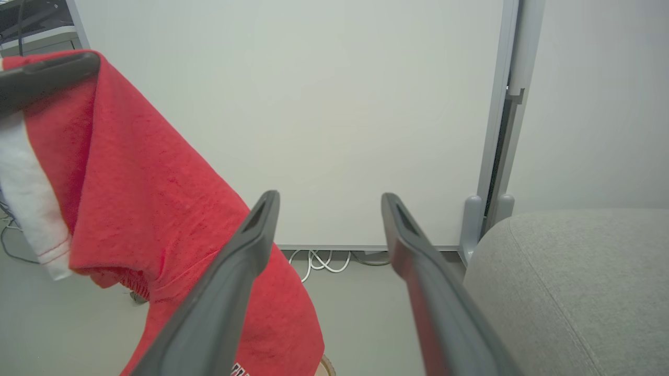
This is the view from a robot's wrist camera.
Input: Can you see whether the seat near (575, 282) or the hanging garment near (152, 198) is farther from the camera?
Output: seat
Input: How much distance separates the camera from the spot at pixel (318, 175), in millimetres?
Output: 682
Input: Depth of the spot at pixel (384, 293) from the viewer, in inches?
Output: 27.6
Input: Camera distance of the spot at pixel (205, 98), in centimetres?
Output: 63.0
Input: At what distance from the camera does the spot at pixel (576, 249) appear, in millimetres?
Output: 301
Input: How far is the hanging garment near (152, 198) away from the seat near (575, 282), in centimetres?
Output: 39.7
